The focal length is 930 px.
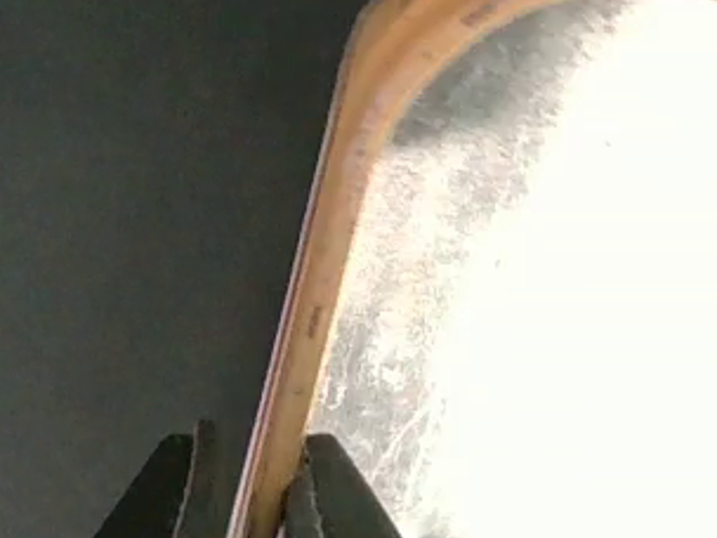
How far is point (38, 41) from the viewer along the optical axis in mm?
124

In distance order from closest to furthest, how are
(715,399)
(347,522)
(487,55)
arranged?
(347,522) < (487,55) < (715,399)

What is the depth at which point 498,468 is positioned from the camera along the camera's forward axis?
139mm

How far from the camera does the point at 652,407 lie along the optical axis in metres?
0.136

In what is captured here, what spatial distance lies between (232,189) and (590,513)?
0.070m

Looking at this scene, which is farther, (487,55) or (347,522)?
(487,55)

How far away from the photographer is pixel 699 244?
5.01 inches

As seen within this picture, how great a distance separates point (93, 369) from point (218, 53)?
54 millimetres

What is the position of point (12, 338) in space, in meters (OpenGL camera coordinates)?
(-0.054, -0.011, -0.142)

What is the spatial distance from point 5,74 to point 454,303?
7.0 cm

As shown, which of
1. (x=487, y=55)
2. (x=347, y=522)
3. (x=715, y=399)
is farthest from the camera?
(x=715, y=399)

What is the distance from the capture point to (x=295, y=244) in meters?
0.134

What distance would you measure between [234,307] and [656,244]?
0.059 m

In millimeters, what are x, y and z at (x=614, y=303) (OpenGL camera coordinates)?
(34, -4, -130)

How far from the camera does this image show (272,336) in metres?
0.140

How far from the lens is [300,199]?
0.431 feet

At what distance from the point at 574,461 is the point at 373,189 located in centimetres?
5.0

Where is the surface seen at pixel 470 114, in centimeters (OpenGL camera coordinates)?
(1.4, 2.0, -11.8)

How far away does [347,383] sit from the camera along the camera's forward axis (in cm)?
13.2

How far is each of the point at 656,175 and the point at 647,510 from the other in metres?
0.050

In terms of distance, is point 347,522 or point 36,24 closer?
point 347,522

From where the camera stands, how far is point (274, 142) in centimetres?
12.8
